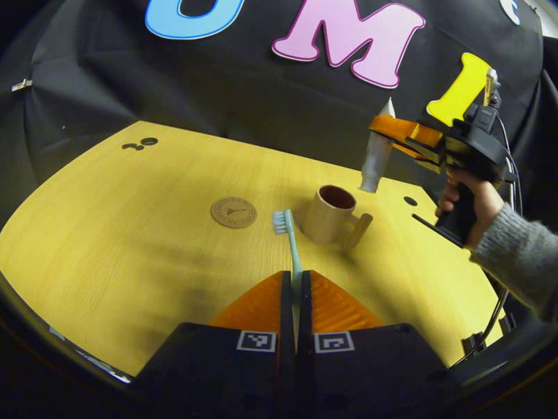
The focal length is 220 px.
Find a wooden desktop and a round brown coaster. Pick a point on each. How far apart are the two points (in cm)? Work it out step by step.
Wooden desktop: at (120, 241), depth: about 26.1 cm
Round brown coaster: at (234, 211), depth: about 42.3 cm
Offset in the image plane: about 16.7 cm
Depth offset = 42.3 - 26.1 = 16.2 cm
Straight-line distance = sqrt(offset in the image plane^2 + depth offset^2) = sqrt(16.7^2 + 16.2^2) = 23.3 cm
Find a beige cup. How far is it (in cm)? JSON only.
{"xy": [330, 214], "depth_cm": 37.6}
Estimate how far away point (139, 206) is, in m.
0.340
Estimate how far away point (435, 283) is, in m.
0.347
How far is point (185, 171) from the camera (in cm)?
48.6
